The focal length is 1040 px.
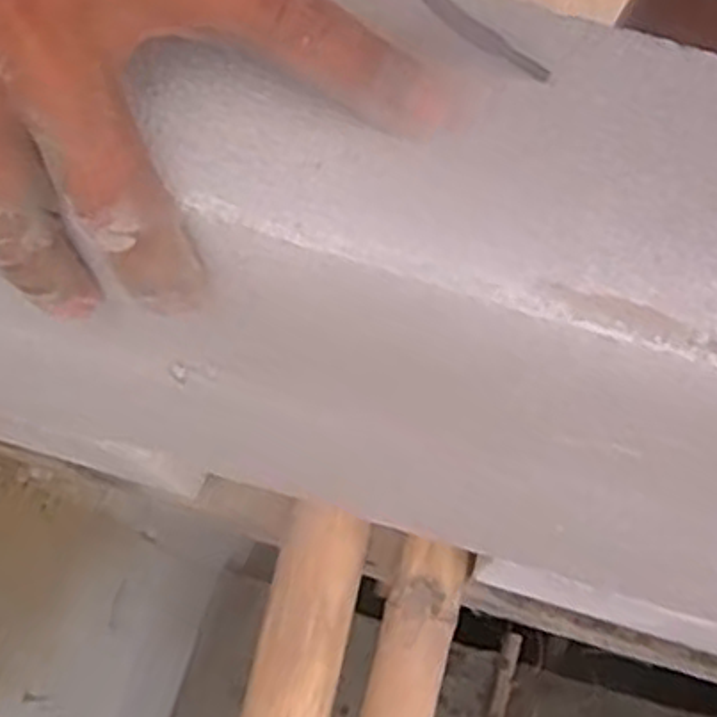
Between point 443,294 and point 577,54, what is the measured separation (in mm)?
84

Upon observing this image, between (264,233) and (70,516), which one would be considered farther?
(70,516)

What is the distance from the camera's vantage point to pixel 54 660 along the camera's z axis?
1.857m

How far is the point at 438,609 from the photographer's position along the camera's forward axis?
2.877 ft

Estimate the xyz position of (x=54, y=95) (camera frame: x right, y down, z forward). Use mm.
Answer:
(-67, -58, 230)

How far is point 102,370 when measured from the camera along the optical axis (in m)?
0.372

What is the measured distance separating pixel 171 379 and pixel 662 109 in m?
0.181

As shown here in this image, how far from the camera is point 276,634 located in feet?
2.883

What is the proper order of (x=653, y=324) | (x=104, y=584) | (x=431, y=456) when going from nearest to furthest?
(x=653, y=324)
(x=431, y=456)
(x=104, y=584)

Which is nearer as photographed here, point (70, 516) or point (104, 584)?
point (70, 516)

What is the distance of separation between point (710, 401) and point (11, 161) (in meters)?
0.184

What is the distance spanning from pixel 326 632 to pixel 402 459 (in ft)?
1.830

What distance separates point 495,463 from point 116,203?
0.167m

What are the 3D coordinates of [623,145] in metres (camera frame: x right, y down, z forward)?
(0.071, -0.057, 0.276)

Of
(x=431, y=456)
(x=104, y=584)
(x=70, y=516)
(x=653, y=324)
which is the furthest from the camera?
(x=104, y=584)

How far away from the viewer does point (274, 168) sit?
262 millimetres

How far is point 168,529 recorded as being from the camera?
2.509 m

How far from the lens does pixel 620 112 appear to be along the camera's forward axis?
0.919 feet

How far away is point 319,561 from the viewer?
0.886 metres

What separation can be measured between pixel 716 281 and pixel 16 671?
5.393 feet

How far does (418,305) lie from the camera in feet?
0.882

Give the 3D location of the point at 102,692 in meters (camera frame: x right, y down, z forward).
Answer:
(-0.562, 0.733, 2.320)
